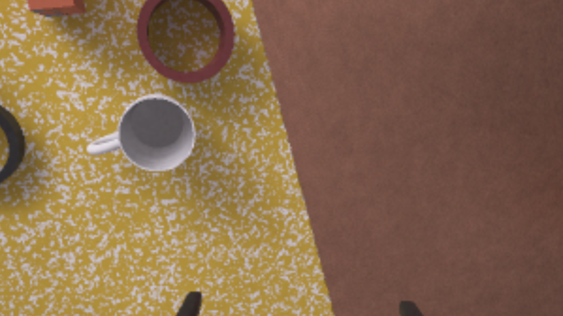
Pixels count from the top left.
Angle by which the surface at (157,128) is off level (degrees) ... 0
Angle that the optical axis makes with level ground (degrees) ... 71
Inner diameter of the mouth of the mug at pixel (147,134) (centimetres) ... 6.8
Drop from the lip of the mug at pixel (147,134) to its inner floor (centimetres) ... 8.2
